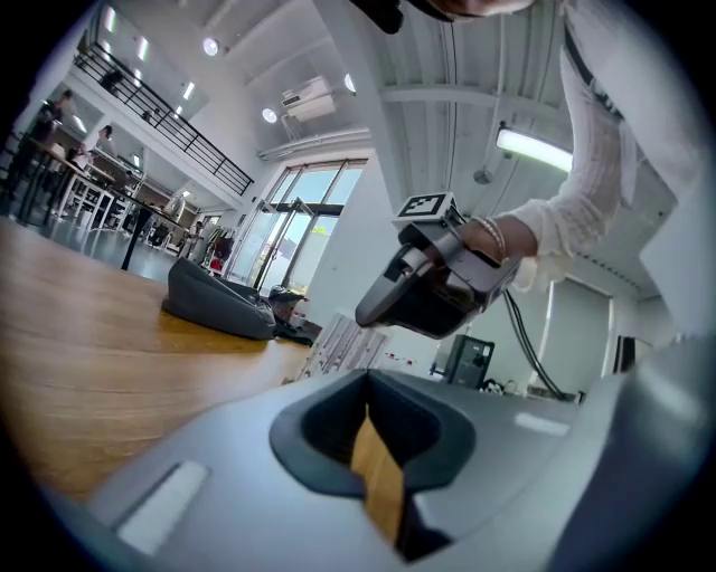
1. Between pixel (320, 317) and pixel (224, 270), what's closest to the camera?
The nearer to the camera, of pixel (320, 317) and pixel (224, 270), is pixel (320, 317).
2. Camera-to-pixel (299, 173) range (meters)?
Pixel (299, 173) has a depth from the camera of 4.47 m.
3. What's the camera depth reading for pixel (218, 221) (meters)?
Pixel (218, 221) appears at a camera distance of 4.54 m.
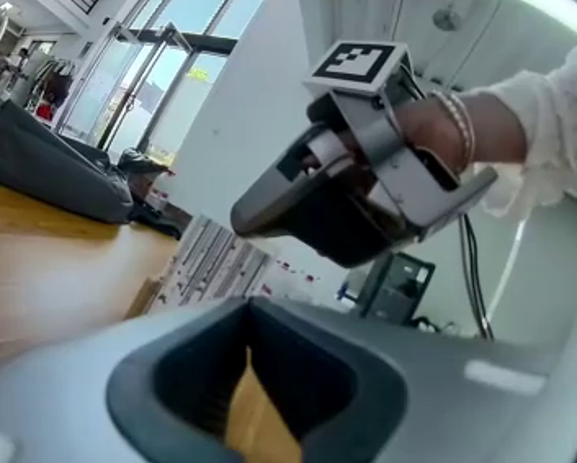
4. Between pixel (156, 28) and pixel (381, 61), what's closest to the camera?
The nearer to the camera, of pixel (156, 28) and pixel (381, 61), is pixel (381, 61).
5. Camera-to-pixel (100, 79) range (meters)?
Pixel (100, 79) has a depth from the camera of 2.98 m.
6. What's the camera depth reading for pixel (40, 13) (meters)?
Pixel (40, 13) appears at a camera distance of 2.11 m.
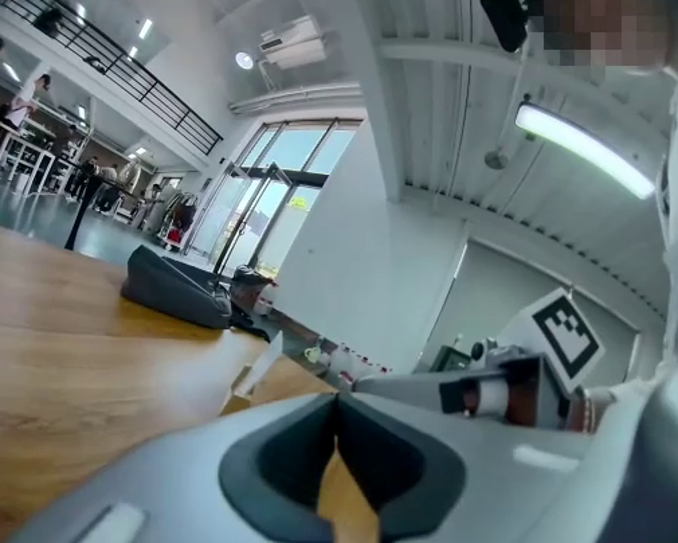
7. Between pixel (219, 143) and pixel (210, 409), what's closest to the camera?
The nearer to the camera, of pixel (219, 143) and pixel (210, 409), is pixel (210, 409).
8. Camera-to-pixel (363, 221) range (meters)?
Pixel (363, 221) has a depth from the camera of 2.96 m.
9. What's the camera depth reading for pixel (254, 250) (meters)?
Pixel (254, 250) appears at a camera distance of 3.70 m.
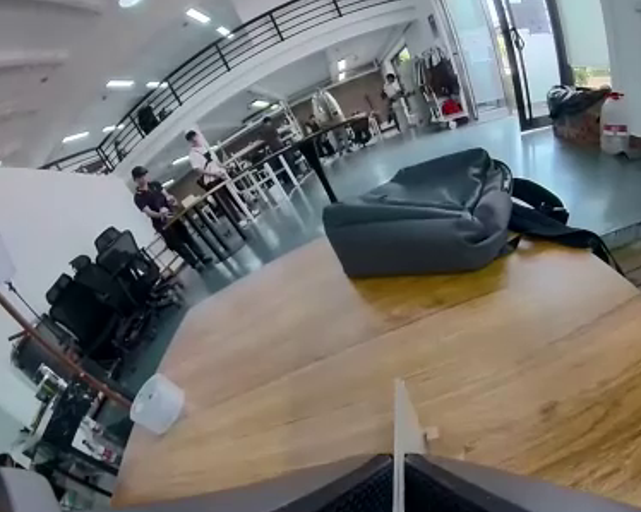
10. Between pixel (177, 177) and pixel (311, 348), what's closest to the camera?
The nearer to the camera, of pixel (177, 177) and pixel (311, 348), is pixel (311, 348).
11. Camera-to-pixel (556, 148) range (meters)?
Pixel (556, 148) has a depth from the camera of 1.78 m.
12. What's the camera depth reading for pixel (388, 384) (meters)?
Pixel (388, 384) appears at a camera distance of 0.26 m.
